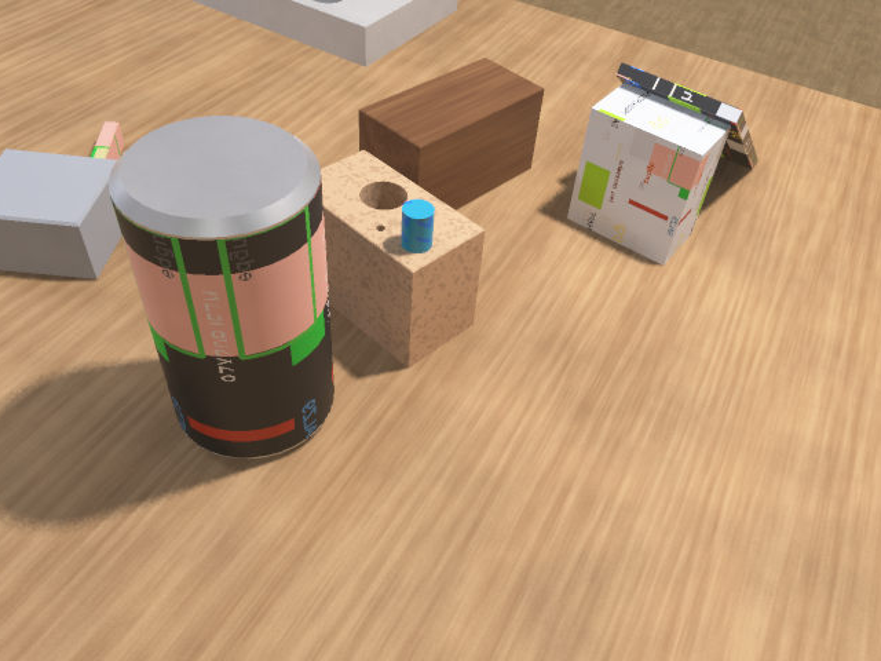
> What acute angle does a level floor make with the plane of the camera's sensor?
About 44 degrees
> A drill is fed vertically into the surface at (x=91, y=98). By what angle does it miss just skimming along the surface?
About 90 degrees
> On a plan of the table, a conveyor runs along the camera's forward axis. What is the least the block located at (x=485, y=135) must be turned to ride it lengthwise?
About 42 degrees
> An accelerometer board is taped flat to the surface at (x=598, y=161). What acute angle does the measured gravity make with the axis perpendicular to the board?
About 90 degrees
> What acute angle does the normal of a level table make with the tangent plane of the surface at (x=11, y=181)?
About 90 degrees
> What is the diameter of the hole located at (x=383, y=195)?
About 2.2 cm
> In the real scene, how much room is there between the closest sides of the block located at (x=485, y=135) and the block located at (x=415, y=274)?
About 2.7 cm
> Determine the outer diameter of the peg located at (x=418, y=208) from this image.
About 1.3 cm
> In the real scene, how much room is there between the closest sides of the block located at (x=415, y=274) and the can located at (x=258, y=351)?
About 2.9 cm
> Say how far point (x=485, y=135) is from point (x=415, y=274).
About 14.0 cm
